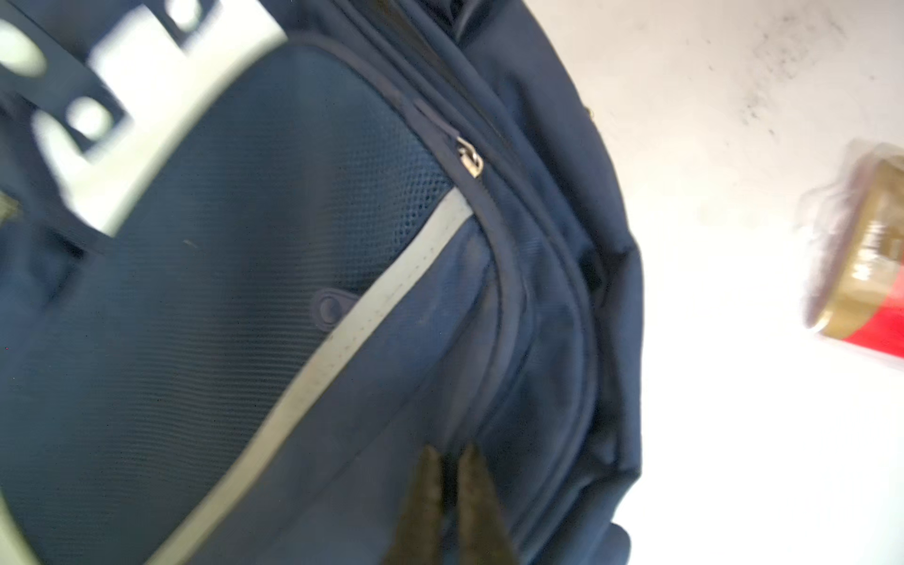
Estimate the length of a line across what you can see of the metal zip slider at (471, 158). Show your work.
Real span ≈ 1.4 cm
Edge pixels: (456, 139), (481, 172)
Apparent span = √((481 - 456)² + (172 - 139)²) = 41 px
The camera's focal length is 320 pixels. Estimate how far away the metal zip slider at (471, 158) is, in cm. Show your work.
Depth = focal length · real span / apparent span = 320 · 1.4 / 41 = 10.9 cm
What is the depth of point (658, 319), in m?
0.161
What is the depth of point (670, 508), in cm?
16.1
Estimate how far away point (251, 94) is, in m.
0.131
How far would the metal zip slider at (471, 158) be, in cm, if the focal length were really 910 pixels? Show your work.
Depth = focal length · real span / apparent span = 910 · 1.4 / 41 = 31.1 cm
